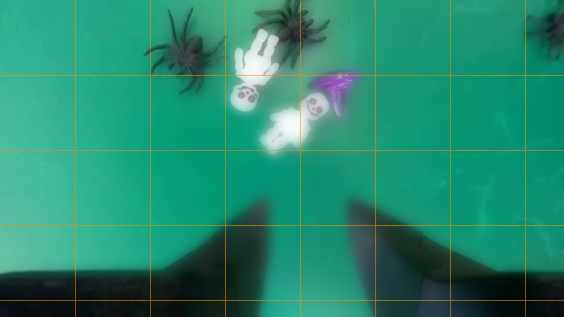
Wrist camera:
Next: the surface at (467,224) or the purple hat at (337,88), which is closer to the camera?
the purple hat at (337,88)

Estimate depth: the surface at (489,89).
15.7 centimeters

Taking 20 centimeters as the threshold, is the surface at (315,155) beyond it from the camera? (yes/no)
no

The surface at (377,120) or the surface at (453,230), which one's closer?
the surface at (377,120)

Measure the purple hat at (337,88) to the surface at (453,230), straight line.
11.4 centimeters

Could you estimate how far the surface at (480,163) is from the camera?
16.6 centimeters

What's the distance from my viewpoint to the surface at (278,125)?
13.4 centimeters

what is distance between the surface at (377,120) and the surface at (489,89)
6.9 centimeters

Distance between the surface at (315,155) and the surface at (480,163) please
10.1 centimeters

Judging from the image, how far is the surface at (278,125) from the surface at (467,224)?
13.3 centimeters

